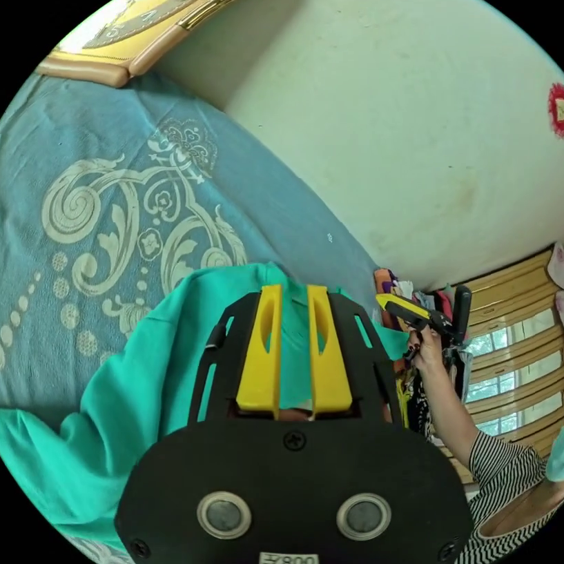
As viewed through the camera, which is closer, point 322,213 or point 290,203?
point 290,203

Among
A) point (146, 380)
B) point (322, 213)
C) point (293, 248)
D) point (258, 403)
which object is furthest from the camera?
point (322, 213)

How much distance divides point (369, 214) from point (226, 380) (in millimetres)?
805

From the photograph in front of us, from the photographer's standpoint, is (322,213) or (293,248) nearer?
(293,248)

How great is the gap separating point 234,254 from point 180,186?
126 millimetres

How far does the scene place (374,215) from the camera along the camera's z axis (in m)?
0.71

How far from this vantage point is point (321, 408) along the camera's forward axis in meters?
0.06

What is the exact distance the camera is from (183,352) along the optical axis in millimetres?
162

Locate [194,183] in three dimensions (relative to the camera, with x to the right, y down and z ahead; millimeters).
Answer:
(-130, -146, 252)

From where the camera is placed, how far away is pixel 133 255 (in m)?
0.17

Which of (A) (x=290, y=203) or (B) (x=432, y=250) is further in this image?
(B) (x=432, y=250)

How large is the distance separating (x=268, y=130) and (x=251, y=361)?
55.2 cm

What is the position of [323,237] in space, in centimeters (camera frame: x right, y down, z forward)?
(11.4, -12.6, 52.8)

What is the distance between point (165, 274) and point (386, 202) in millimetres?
756

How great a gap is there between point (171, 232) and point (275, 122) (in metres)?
0.41

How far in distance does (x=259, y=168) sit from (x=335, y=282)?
33.5cm

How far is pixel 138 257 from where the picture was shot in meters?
0.17

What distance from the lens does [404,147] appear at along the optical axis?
0.43m

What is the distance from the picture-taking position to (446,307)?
1116mm

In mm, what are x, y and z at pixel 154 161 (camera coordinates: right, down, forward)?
(-178, -167, 207)

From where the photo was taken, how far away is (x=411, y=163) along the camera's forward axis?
0.48m

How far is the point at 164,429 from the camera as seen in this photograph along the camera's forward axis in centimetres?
12.3

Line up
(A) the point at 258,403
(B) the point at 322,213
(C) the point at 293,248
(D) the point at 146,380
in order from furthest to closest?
(B) the point at 322,213
(C) the point at 293,248
(D) the point at 146,380
(A) the point at 258,403
